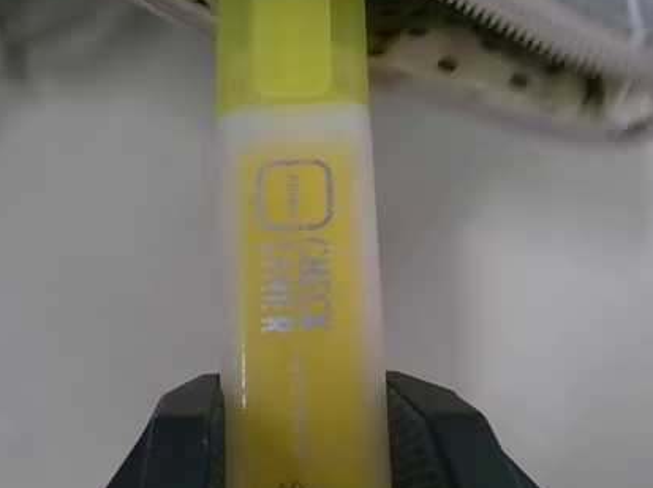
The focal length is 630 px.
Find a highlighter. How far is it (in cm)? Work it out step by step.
Pixel: (299, 267)
Endpoints: (228, 294), (378, 285)
Span in pixels = √((378 − 228)² + (294 − 285)²) = 150 px
Physical span ≈ 2.2 cm
Depth = focal length × physical span ÷ span in pixels = 630 × 2.2 ÷ 150 = 9.2 cm
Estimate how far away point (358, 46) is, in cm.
9.6
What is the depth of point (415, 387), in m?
0.085
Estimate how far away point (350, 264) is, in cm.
8.9
